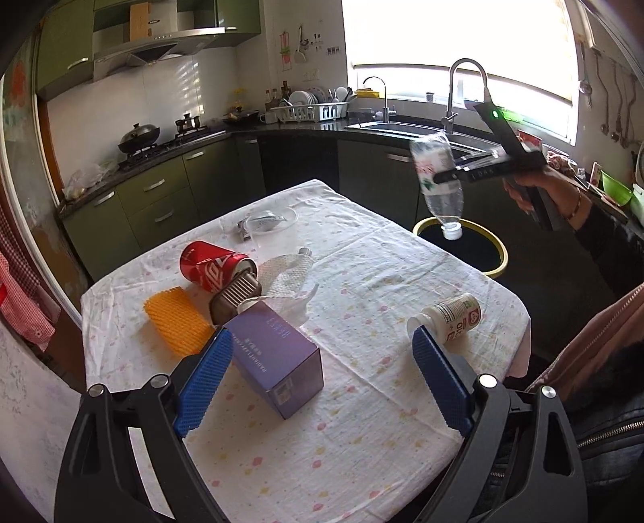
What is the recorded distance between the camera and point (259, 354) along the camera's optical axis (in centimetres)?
18.0

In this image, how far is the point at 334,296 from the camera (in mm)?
329

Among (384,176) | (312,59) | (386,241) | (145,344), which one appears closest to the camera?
(145,344)

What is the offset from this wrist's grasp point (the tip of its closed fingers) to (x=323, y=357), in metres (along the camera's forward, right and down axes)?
(0.126, 0.004, 0.066)

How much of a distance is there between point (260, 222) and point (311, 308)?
0.737 feet

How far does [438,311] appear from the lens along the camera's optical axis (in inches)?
9.29

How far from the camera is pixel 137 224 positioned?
1197 millimetres

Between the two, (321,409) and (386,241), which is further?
(386,241)

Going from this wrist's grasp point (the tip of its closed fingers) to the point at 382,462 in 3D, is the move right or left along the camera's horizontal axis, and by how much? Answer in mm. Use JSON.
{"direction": "right", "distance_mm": 56}

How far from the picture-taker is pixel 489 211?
2.348ft

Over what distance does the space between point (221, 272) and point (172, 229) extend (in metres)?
1.401

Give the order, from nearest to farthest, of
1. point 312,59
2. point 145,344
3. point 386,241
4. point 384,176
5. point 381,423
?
1. point 381,423
2. point 145,344
3. point 386,241
4. point 384,176
5. point 312,59

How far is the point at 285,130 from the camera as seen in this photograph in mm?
1157

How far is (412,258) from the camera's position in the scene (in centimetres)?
38.1

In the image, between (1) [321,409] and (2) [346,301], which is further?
(2) [346,301]

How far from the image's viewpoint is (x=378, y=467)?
159 millimetres

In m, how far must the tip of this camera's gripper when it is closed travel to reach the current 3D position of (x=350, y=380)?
0.136

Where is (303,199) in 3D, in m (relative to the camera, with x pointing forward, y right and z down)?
(0.559, -0.037, -0.153)

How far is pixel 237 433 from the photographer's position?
0.189m

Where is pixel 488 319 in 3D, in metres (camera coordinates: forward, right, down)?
(0.270, 0.225, 0.073)

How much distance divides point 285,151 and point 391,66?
0.880 metres

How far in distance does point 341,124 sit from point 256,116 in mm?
868

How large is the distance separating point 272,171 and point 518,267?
137.6 centimetres

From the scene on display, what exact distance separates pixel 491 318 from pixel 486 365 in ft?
0.260

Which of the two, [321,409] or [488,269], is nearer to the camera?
[321,409]

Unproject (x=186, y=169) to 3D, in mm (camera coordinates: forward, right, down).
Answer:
(1322, -841, -604)

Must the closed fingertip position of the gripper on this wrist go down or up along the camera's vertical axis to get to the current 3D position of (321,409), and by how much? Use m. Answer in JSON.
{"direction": "down", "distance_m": 0.105}
